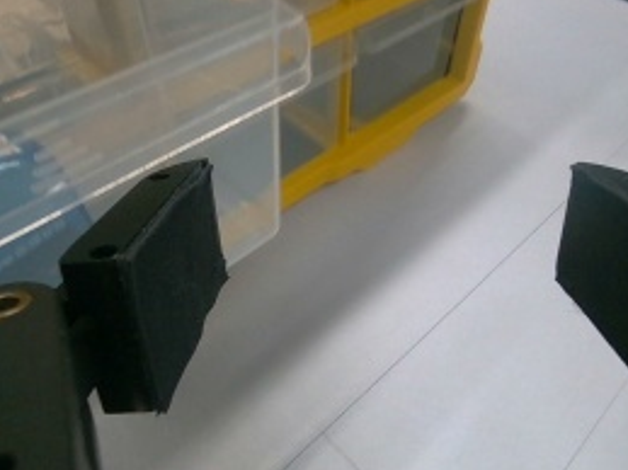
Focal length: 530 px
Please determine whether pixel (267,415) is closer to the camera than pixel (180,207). Nope.
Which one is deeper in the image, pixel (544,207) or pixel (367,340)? Pixel (544,207).
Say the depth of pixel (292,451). About 0.245 m.
